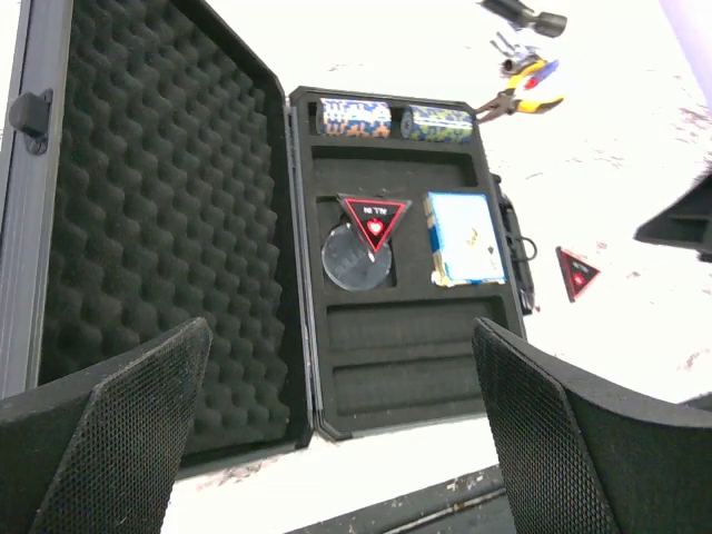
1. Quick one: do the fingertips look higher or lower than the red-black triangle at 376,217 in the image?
Lower.
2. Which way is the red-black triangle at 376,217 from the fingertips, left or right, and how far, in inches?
0.9 inches right.
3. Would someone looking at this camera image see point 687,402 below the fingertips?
Yes.
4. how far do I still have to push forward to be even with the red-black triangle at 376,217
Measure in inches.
8.5 inches.
